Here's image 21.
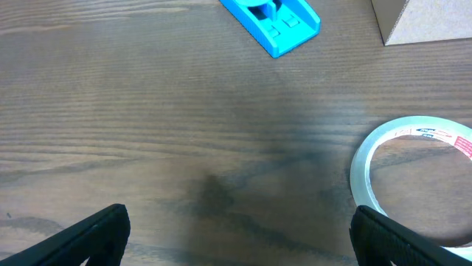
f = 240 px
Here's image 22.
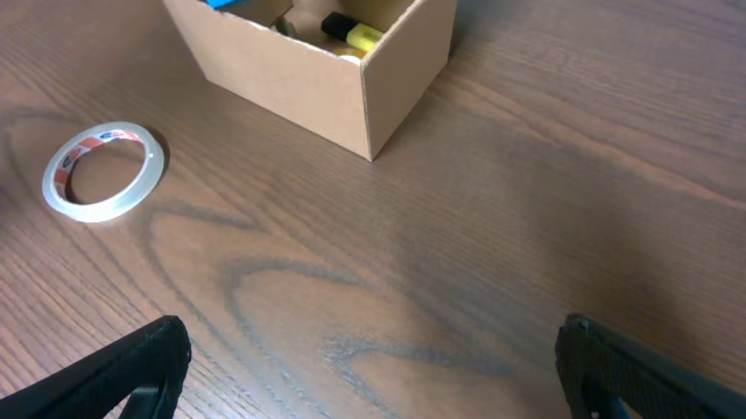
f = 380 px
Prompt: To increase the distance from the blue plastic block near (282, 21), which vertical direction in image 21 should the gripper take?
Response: down

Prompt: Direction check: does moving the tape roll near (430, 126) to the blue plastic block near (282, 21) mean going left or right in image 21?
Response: left

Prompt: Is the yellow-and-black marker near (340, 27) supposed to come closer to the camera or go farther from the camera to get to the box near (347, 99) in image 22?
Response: closer

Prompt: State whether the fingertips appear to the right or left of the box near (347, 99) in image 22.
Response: right

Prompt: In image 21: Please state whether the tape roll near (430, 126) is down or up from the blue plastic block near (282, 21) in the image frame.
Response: down

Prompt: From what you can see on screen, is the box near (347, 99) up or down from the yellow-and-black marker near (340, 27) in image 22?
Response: down

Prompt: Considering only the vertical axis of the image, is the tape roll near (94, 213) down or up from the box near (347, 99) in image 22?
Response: down

